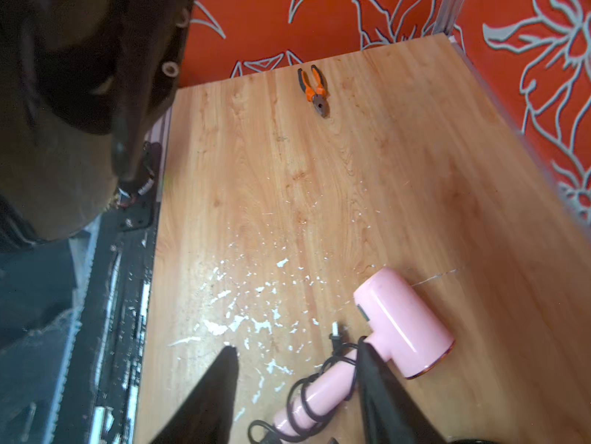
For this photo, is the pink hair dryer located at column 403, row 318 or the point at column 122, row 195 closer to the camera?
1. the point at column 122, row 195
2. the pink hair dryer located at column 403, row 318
2
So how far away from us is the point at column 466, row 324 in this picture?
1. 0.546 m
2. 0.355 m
2
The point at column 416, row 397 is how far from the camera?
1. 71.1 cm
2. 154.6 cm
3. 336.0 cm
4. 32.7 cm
4
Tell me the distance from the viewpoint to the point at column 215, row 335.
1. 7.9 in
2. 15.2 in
2
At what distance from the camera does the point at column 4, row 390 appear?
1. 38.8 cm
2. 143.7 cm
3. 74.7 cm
1
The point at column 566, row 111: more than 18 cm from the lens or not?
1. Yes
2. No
1
